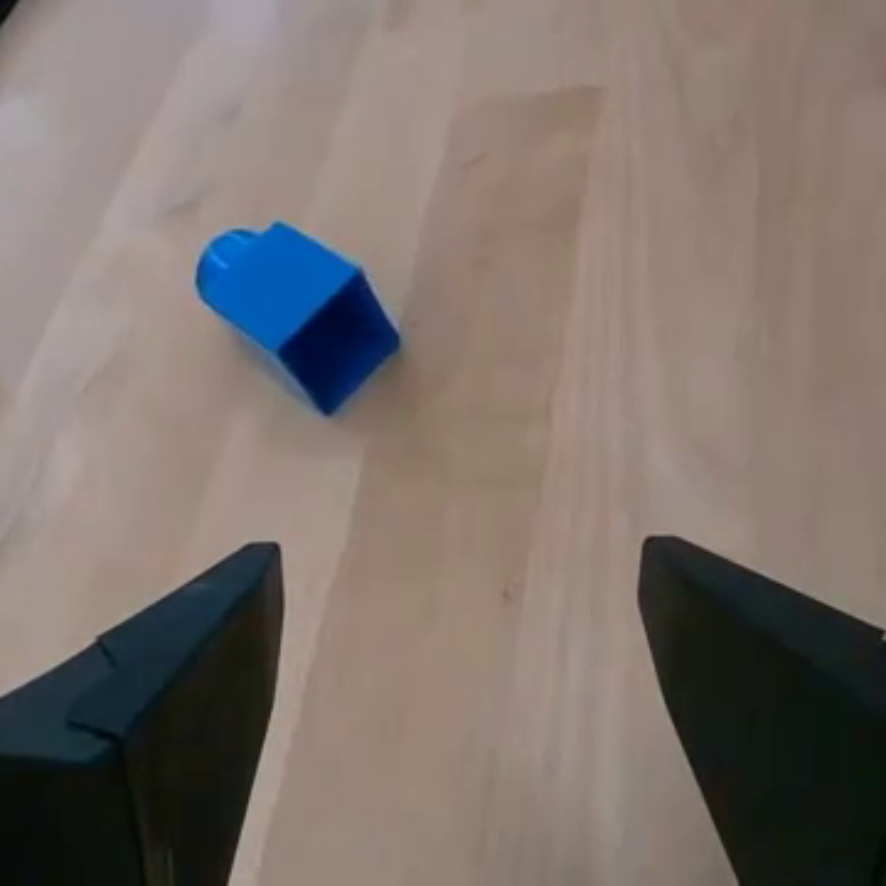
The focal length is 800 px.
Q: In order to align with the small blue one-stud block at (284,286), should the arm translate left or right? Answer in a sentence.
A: Horizontally, the small blue one-stud block at (284,286) is offset from the gripper to the left.
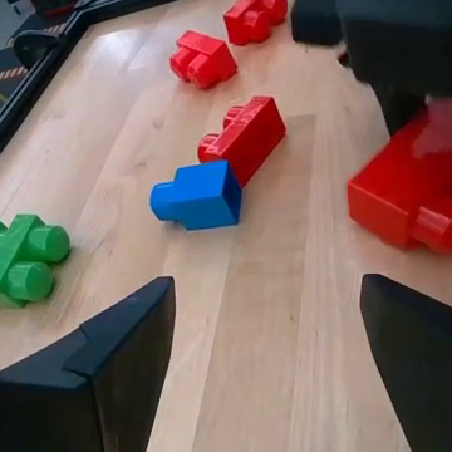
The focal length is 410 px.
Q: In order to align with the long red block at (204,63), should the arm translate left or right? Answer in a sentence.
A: Horizontally, the long red block at (204,63) is offset from the gripper to the left.
